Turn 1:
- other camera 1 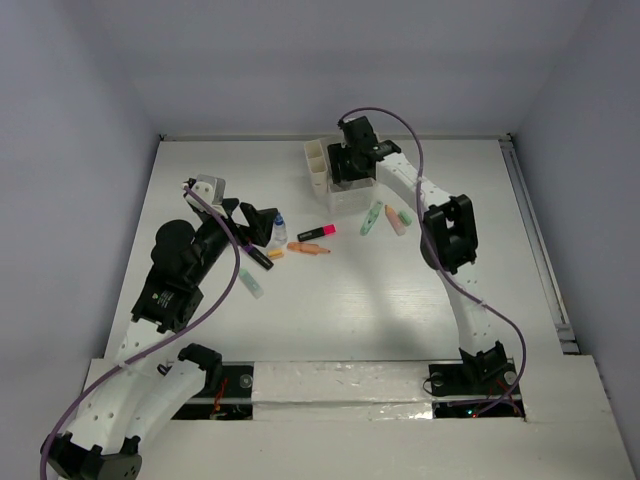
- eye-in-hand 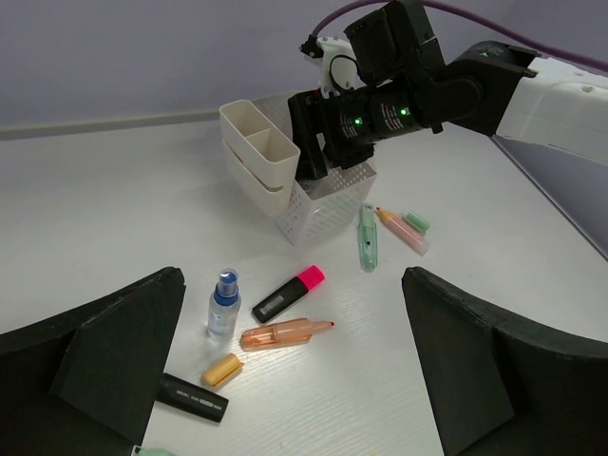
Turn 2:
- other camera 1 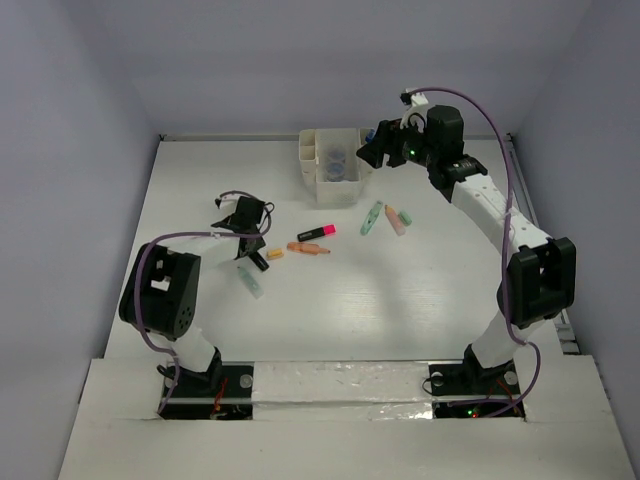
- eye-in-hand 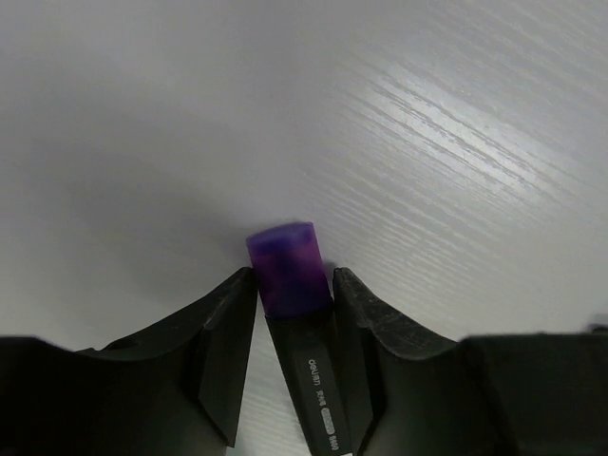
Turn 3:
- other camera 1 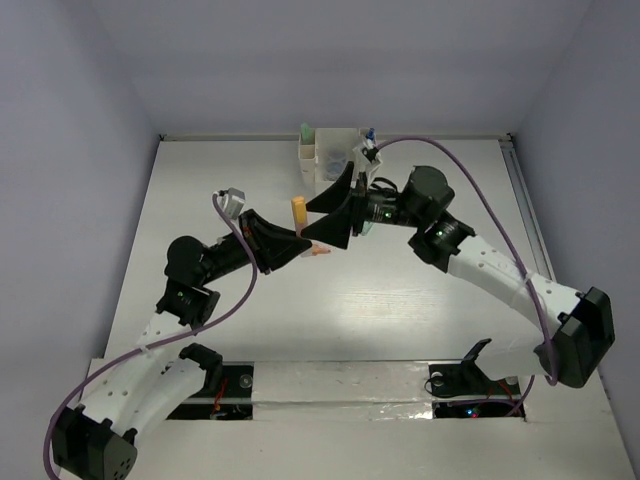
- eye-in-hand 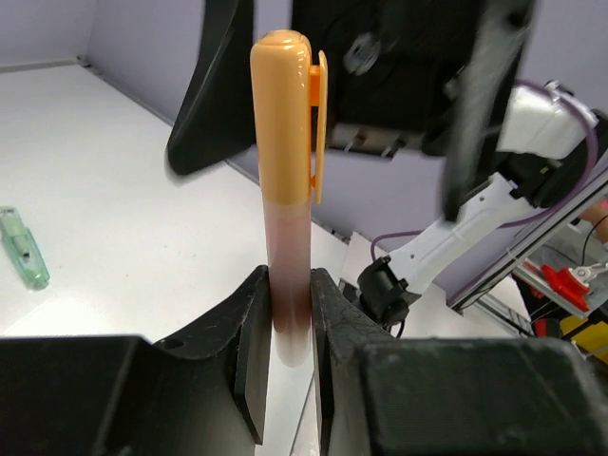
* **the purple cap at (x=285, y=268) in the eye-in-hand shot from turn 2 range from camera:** 5 inches.
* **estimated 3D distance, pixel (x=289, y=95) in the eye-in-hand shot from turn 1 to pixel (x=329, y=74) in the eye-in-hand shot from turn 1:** 7 inches.
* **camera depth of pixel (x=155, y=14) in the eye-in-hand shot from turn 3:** 30 inches.
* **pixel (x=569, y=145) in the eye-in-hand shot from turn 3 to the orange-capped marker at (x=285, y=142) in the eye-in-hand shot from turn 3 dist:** 17 inches.
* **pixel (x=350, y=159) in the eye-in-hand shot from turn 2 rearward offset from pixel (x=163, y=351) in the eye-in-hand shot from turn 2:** 3 inches.
